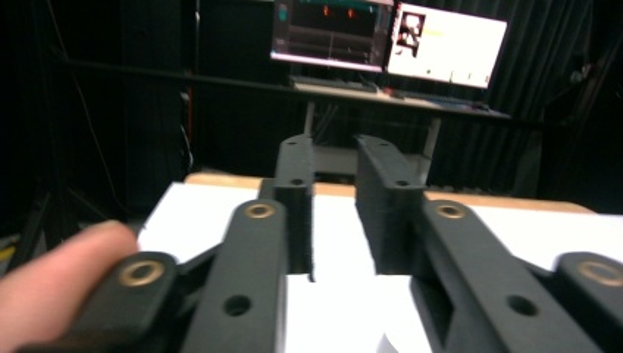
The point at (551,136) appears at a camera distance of 1.5 metres.
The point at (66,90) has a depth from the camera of 1.1 metres.
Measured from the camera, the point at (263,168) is 2.3 metres away.
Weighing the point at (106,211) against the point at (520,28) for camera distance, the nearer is the point at (106,211).
